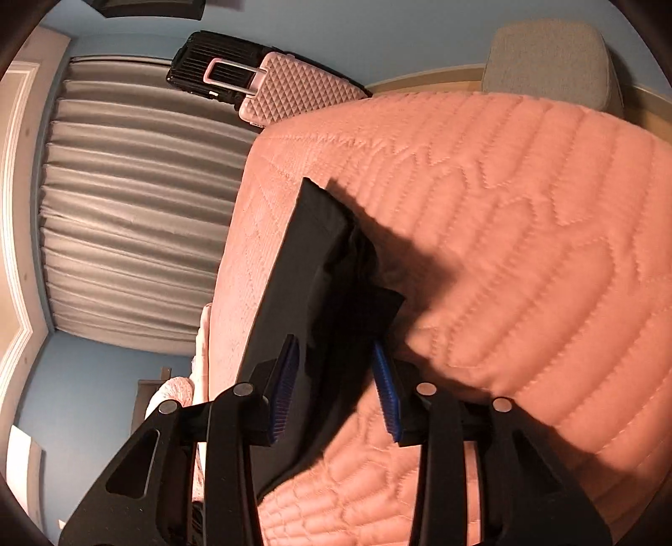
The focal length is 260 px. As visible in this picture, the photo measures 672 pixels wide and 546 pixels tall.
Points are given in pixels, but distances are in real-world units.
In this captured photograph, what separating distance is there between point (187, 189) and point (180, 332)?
1.307 meters

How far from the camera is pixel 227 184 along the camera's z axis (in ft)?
5.230

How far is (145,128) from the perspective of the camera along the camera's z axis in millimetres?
1142

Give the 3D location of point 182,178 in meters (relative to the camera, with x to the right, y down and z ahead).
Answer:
(-1.027, -0.630, 1.443)

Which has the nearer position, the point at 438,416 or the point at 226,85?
the point at 438,416

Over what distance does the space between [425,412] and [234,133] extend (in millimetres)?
1770

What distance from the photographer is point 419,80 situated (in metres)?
0.871

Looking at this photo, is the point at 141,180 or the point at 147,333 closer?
the point at 141,180

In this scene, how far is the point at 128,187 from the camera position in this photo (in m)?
1.288

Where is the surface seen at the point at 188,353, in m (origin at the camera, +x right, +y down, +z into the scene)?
(-1.474, 0.809, 2.230)

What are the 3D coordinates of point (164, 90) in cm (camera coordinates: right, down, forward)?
(-107.4, -114.6, 105.8)

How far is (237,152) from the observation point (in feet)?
4.914

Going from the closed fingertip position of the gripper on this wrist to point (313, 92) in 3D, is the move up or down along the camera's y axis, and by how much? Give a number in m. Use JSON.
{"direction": "up", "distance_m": 0.989}

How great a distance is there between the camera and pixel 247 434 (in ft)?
0.209

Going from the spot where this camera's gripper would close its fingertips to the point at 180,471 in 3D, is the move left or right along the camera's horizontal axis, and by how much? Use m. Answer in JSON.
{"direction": "left", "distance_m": 0.045}

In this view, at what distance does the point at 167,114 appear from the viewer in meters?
1.161

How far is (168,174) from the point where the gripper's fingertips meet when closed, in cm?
181.4

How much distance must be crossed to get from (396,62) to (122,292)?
95.07 inches

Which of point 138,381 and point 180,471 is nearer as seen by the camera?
point 180,471

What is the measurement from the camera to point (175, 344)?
211.7cm

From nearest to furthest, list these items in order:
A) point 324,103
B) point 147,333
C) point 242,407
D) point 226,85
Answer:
point 242,407 < point 226,85 < point 324,103 < point 147,333

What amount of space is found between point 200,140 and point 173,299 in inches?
50.67

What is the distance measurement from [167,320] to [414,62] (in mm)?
2491

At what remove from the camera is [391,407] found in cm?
7.6

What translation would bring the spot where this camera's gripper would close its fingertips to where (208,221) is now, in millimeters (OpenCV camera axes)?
(-901, -396, 1540)

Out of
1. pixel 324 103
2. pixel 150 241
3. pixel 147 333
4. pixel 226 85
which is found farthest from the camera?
pixel 147 333

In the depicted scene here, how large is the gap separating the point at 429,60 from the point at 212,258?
1824 mm
